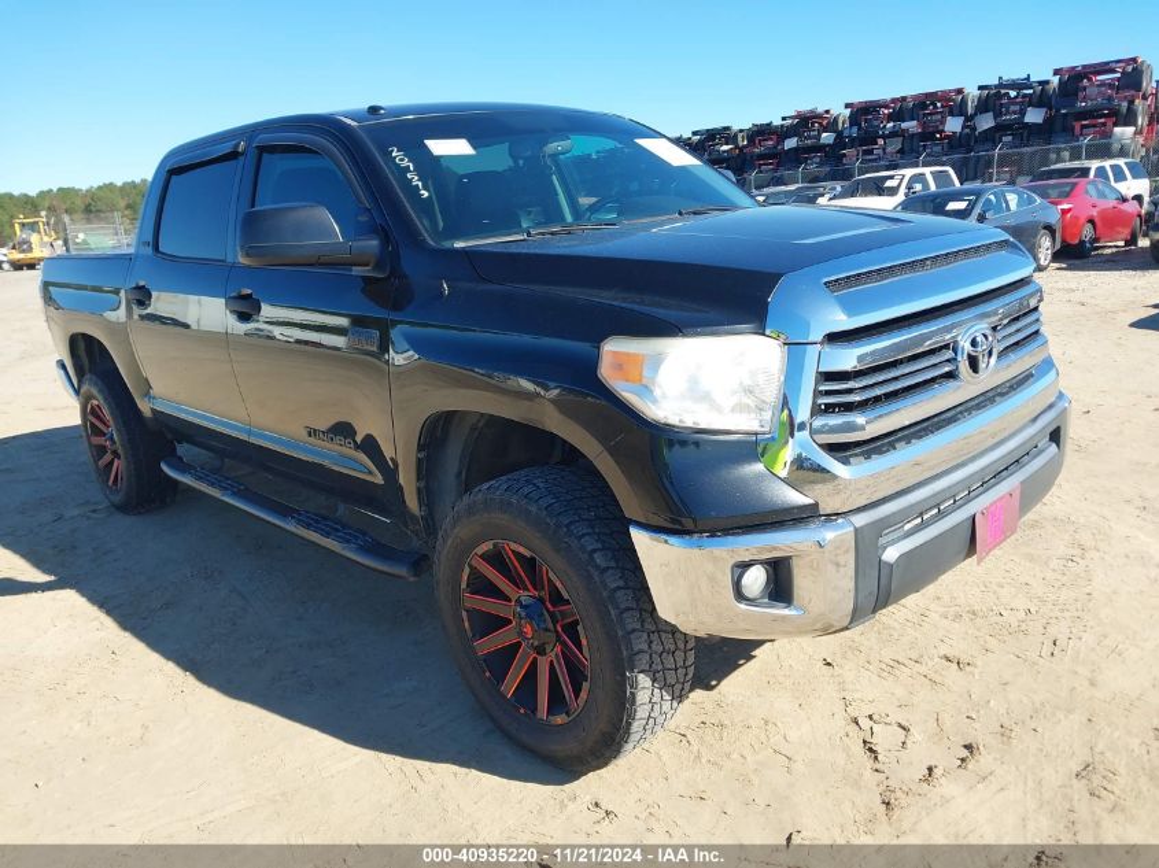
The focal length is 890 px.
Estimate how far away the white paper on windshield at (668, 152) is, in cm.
389.8
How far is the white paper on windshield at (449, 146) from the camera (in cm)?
324.6
